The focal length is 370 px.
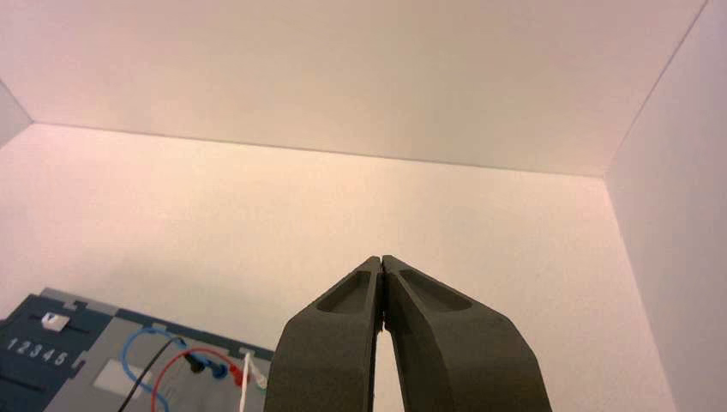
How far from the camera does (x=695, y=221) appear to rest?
16.19 inches

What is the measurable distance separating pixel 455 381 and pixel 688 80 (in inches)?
22.19

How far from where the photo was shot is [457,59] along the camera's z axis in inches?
20.01

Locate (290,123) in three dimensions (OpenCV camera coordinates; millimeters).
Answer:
(-118, -149, 637)

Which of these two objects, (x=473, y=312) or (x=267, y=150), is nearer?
(x=473, y=312)

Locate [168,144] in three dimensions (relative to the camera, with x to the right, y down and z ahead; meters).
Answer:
(-0.365, -0.123, 0.699)

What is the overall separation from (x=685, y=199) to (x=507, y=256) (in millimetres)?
211

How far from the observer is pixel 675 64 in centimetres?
45.7

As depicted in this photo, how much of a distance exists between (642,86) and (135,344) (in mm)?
691

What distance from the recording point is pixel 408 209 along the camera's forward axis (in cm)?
57.4

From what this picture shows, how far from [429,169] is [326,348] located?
1.908ft

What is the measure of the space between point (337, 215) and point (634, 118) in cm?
46.0

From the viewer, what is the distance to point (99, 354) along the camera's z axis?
13.81 inches

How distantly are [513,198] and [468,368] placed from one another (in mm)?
563

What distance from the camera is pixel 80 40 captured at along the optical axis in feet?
1.955

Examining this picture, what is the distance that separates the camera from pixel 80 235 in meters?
0.559

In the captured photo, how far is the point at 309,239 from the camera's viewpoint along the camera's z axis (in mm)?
541

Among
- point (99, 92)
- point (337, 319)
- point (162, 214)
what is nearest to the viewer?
point (337, 319)

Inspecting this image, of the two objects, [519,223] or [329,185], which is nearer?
[519,223]

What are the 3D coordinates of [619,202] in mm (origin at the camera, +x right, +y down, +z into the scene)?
(397, -8, 549)

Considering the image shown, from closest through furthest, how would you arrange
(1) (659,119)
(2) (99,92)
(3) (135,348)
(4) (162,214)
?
(3) (135,348)
(1) (659,119)
(4) (162,214)
(2) (99,92)

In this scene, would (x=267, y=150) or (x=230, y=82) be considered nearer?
(x=230, y=82)

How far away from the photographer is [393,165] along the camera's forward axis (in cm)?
64.1
